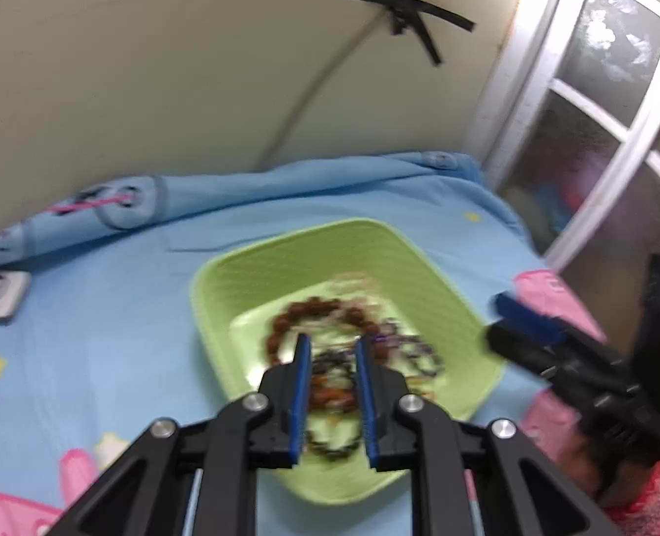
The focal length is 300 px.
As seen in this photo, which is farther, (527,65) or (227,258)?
(527,65)

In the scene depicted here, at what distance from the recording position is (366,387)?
88 millimetres

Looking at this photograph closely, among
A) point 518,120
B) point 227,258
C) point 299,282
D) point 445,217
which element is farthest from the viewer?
point 518,120

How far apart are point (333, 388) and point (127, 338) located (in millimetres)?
160

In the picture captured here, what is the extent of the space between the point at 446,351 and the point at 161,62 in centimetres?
34.2

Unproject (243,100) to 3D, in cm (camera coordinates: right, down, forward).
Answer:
(-8.6, -16.7, 26.1)

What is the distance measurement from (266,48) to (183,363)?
28.3 cm

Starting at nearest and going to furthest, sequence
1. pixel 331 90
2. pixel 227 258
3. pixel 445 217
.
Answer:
pixel 227 258 < pixel 331 90 < pixel 445 217

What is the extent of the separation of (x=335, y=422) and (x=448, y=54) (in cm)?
46.2

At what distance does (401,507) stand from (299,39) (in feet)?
1.315

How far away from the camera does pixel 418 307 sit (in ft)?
0.794

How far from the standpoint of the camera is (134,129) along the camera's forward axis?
0.217 meters

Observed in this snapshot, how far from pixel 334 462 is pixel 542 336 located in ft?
0.482

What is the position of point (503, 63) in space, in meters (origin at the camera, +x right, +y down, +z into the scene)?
(0.297, -0.354, 0.368)

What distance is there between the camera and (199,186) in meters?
0.264

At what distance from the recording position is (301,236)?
0.757 feet

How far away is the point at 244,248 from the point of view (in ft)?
0.676

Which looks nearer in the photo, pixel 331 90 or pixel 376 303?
pixel 376 303

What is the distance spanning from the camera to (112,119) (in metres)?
0.195

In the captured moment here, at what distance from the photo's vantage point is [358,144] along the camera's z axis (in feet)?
1.256

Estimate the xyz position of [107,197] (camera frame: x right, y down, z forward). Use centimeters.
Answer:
(-20.7, -6.7, 22.1)

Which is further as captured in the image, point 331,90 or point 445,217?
point 445,217

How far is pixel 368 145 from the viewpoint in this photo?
15.45 inches
